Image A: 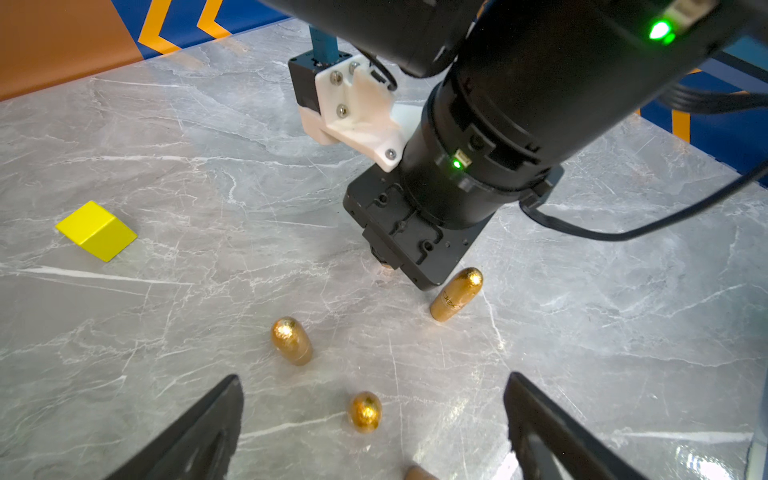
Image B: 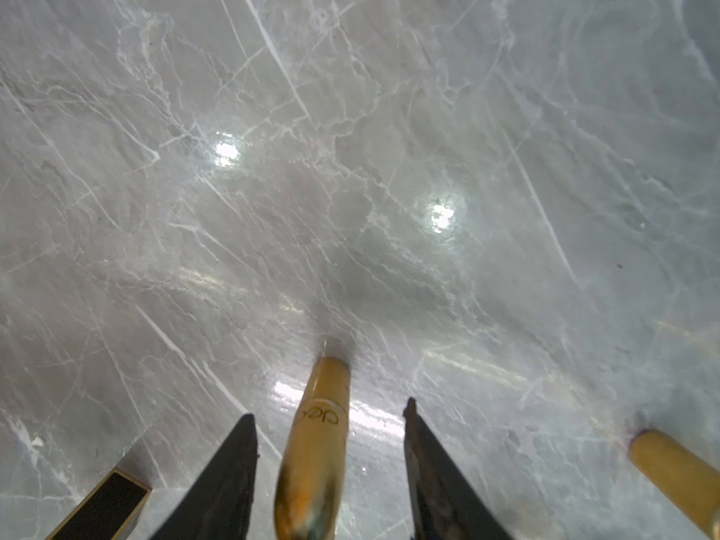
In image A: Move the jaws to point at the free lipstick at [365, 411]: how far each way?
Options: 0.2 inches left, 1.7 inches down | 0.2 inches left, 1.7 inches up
0.2 inches left, 1.7 inches down

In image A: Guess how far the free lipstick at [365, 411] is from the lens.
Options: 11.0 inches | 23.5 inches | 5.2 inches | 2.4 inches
5.2 inches

